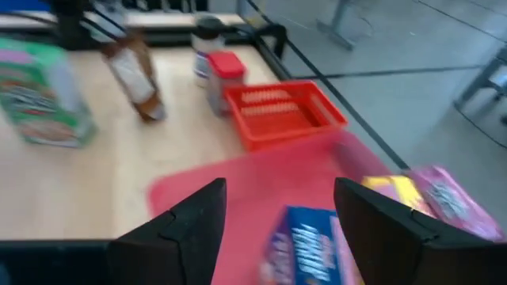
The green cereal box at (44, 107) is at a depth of 11.2in.
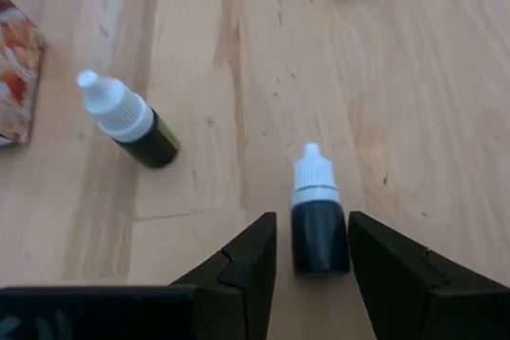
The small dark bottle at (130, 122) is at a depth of 4.2in.
